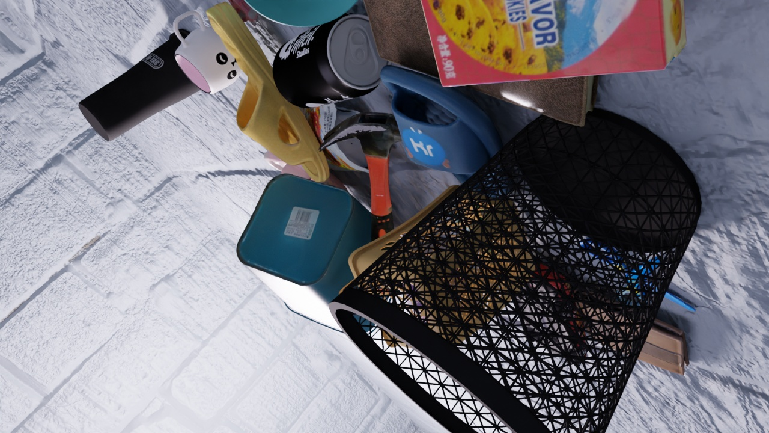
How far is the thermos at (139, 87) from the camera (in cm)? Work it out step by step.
Opposite edges: (82, 114), (180, 42)
Real size across the line of sight ≈ 20.1 cm
Size in the image = √((180 - 82)² + (114 - 42)²) = 122 px
Focal length ≈ 550 px
Depth = focal length × real size / size in the image = 550 × 20.1 / 122 = 90.6 cm
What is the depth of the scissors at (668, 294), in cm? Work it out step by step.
Opposite edges: (588, 244), (694, 311)
Real size across the line of sight ≈ 12.8 cm
Size in the image = √((694 - 588)² + (311 - 244)²) = 125 px
Depth = focal length × real size / size in the image = 550 × 12.8 / 125 = 56.3 cm
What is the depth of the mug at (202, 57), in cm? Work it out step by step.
Opposite edges: (175, 18), (224, 88)
Real size across the line of sight ≈ 12.5 cm
Size in the image = √((224 - 175)² + (88 - 18)²) = 85 px
Depth = focal length × real size / size in the image = 550 × 12.5 / 85 = 80.9 cm
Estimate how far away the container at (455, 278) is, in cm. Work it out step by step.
Opposite edges: (404, 311), (514, 202)
Real size across the line of sight ≈ 17.8 cm
Size in the image = √((514 - 404)² + (311 - 202)²) = 155 px
Depth = focal length × real size / size in the image = 550 × 17.8 / 155 = 63.2 cm
